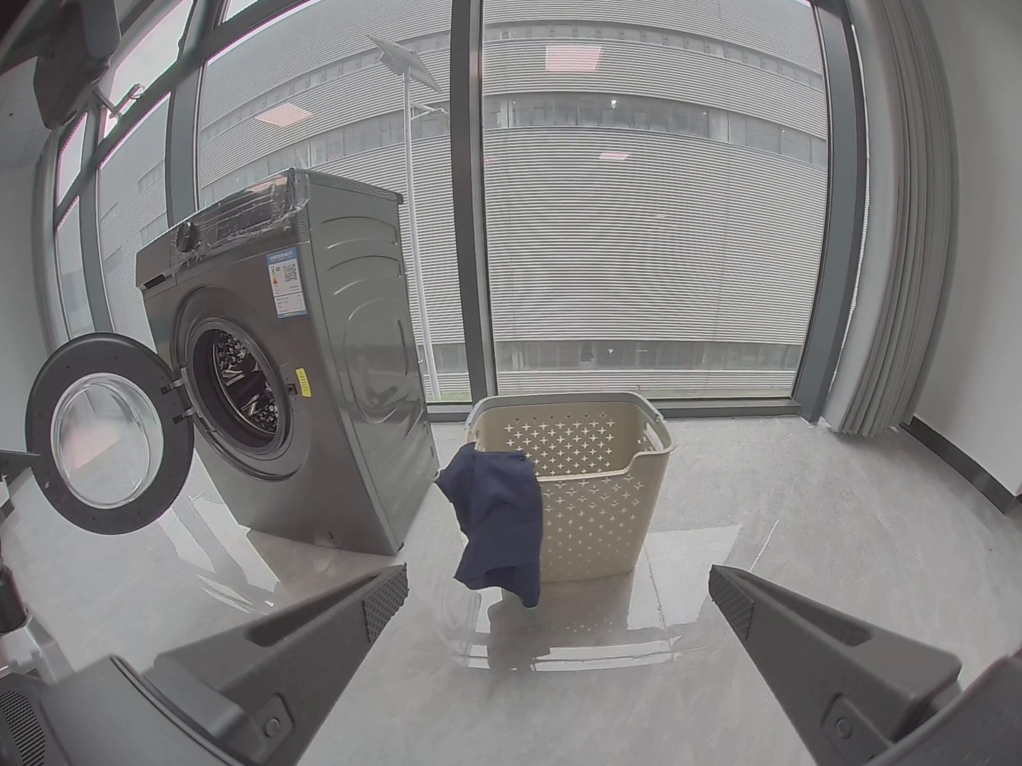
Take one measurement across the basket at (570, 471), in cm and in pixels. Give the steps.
Real span ≈ 41.9 cm
Opposite edges: (568, 393), (575, 579)
Apparent span = √((575 − 568)² + (579 − 393)²) = 186 px
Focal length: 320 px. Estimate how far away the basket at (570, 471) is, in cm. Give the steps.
Distance = focal length × real span / apparent span = 320 × 41.9 / 186 = 72.1 cm
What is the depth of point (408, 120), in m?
0.850
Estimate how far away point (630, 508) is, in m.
0.572
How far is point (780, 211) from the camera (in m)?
1.018
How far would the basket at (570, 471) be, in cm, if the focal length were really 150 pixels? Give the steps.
Distance = focal length × real span / apparent span = 150 × 41.9 / 186 = 33.8 cm
